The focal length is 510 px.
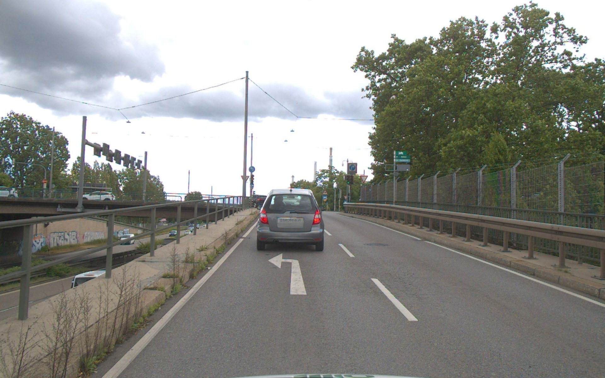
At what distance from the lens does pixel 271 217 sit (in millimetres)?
12536

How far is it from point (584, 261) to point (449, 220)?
648 cm

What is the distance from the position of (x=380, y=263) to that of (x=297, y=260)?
1.82 meters

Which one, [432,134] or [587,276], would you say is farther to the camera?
[432,134]

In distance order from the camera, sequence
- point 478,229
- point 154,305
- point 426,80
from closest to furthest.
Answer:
point 154,305 < point 478,229 < point 426,80

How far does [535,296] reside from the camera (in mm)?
7765

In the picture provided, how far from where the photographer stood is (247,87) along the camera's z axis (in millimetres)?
45797

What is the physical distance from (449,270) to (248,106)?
3747cm

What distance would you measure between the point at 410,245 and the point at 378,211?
49.6ft

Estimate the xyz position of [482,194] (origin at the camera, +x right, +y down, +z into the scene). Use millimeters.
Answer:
(5801, 283, 16883)

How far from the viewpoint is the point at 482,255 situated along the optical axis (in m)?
12.7

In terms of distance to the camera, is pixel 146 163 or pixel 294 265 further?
pixel 146 163

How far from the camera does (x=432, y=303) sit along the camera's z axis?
7.25 m

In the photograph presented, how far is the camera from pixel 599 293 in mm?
7904

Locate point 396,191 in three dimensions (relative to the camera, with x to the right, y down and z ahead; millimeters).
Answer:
(4919, 278, 28187)

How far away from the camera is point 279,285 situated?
8265mm

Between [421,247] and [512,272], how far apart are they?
460 centimetres

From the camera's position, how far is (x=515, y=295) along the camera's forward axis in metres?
7.76

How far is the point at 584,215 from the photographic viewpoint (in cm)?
1066

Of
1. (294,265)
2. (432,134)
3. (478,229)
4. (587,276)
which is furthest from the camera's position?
(432,134)

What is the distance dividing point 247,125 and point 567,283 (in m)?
38.7

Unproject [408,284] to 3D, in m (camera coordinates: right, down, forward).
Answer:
(1.72, 1.61, 8.66)

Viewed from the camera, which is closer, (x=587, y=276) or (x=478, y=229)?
(x=587, y=276)
